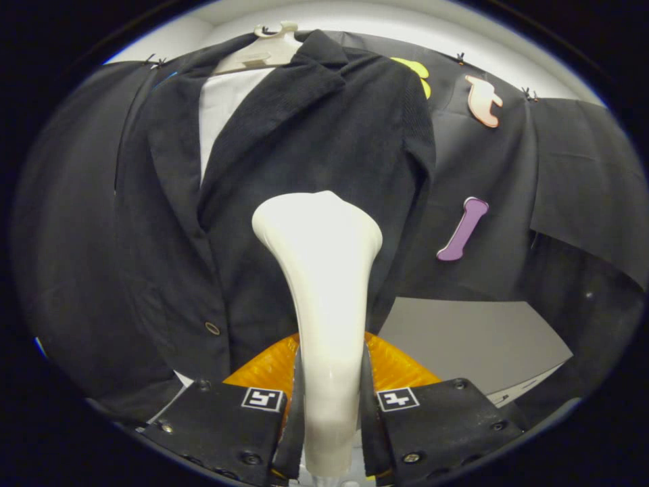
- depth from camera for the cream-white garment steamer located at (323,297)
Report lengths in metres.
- 0.114 metres.
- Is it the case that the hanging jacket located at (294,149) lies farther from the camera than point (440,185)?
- No.
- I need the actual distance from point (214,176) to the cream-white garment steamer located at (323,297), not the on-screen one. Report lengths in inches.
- 6.1 inches.
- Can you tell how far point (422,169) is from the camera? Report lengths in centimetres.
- 19.8 centimetres.
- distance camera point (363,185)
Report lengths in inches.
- 7.7 inches.
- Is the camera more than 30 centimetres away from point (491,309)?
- Yes.
